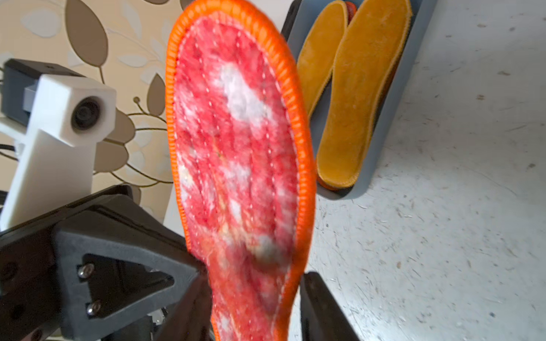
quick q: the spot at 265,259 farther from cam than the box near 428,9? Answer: No.
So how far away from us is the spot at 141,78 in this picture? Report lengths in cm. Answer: ~62.3 cm.
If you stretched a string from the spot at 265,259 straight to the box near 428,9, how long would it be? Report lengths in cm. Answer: ~30.8 cm.
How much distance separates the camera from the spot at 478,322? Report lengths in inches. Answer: ~8.7 in.
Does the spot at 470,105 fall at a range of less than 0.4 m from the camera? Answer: Yes.
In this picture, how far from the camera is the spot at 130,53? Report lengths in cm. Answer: ~59.6 cm.
